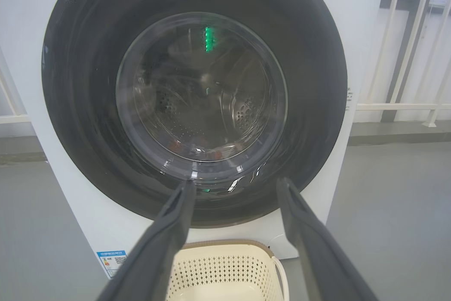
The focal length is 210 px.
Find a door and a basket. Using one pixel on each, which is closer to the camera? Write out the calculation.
Door: pixel (311, 82), depth ≈ 34.1 cm
Basket: pixel (225, 244), depth ≈ 49.7 cm
Compare the depths: 34.1 < 49.7
Closer to the camera: door
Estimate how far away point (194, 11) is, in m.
0.293
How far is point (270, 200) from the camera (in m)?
0.419
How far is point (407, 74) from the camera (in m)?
1.134
